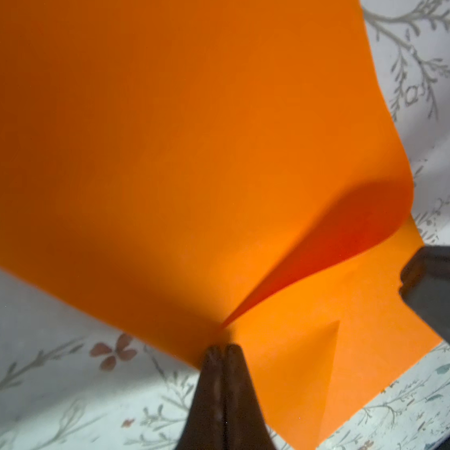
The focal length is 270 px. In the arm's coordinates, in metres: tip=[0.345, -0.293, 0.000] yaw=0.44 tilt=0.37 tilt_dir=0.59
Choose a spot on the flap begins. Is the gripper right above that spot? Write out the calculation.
Flap begins: at (289, 354)
Spot straight below the gripper: (220, 354)
Gap right in the image ≈ 0.031 m
Gap up in the image ≈ -0.014 m
Image right, in the arm's axes = (cos(yaw), sin(yaw)) = (cos(0.44), sin(0.44)) = (0.905, 0.426)
Image up, in the arm's axes = (-sin(yaw), cos(yaw)) = (-0.426, 0.905)
Move = gap right × image right + gap up × image up = 0.031 × (0.905, 0.426) + (-0.014) × (-0.426, 0.905) = (0.034, 0.001) m
New position = tip + move = (0.345, -0.293) + (0.034, 0.001) = (0.379, -0.292) m
Length of the move = √(0.034² + 0.001²) = 0.034 m
Lined up (within 0.02 m)? 0.034 ≥ 0.02, so no
